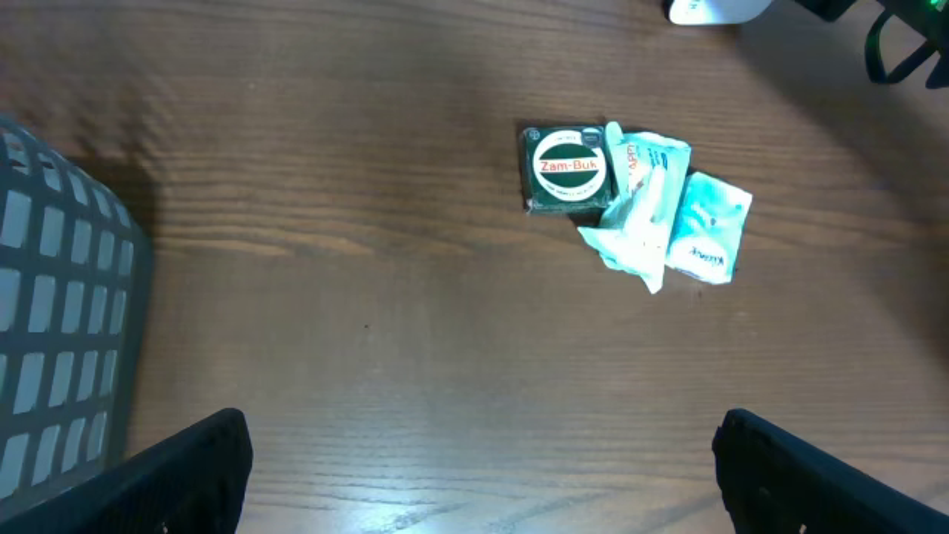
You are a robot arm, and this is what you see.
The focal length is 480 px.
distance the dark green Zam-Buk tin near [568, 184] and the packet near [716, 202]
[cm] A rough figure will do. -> roughly 11 cm
